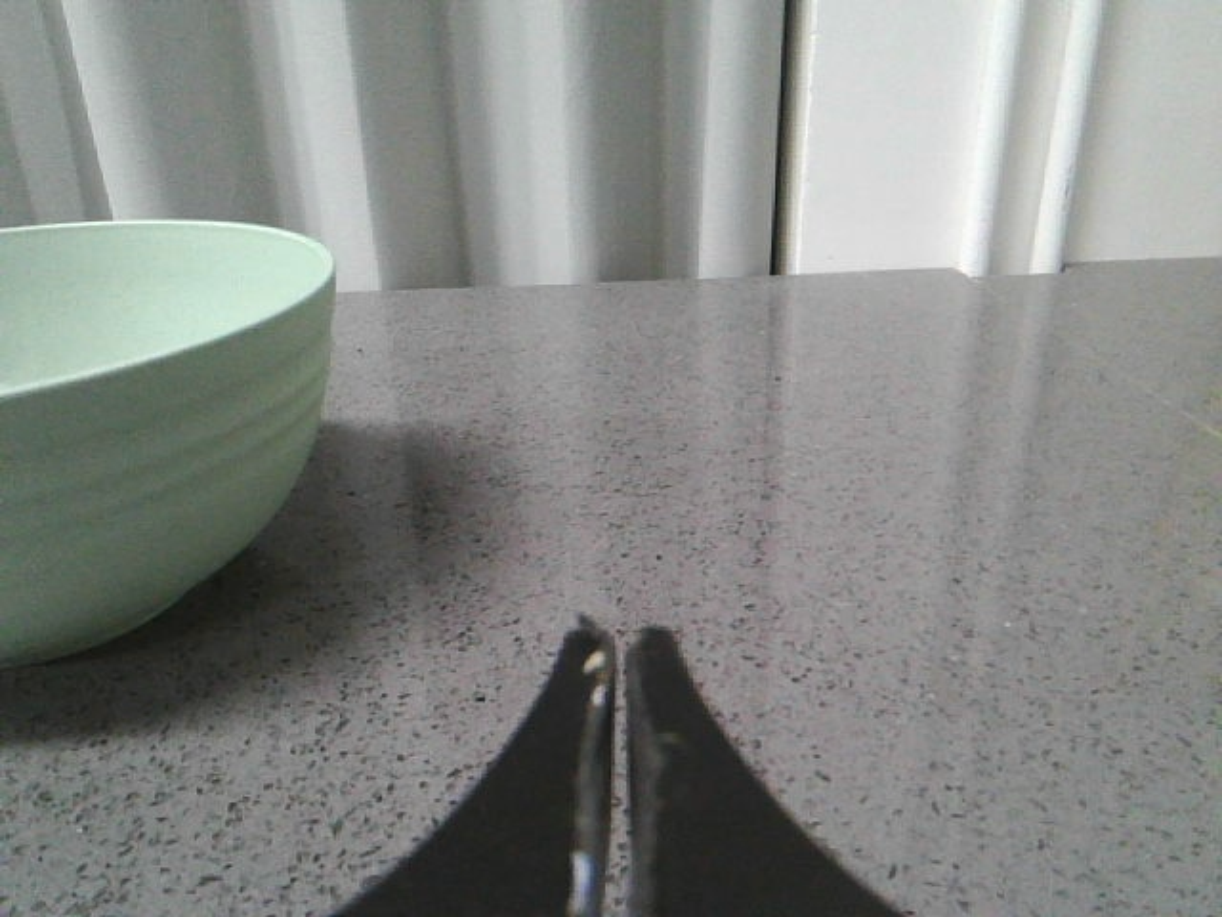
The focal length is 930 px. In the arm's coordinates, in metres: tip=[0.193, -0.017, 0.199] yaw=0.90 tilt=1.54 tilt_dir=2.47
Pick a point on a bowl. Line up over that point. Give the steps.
Bowl: pixel (134, 423)
Going straight down, the gripper lands: below the picture
Gap right in the picture ≈ -0.108 m
Gap up in the picture ≈ 0.104 m
Picture right, in the arm's axes = (cos(yaw), sin(yaw)) = (cos(0.90), sin(0.90)) = (0.622, 0.783)
Picture up, in the arm's axes = (-sin(yaw), cos(yaw)) = (-0.783, 0.622)
Move = gap right · picture right + gap up · picture up = -0.108 · (0.622, 0.783) + 0.104 · (-0.783, 0.622) = (-0.149, -0.020) m
Goal = tip + move = (0.193, -0.017) + (-0.149, -0.020) = (0.044, -0.037) m
Distance to move = √((-0.149)² + (-0.020)²) = 0.150 m
Already lined up (within 0.02 m)? 0.150 ≥ 0.02, so no
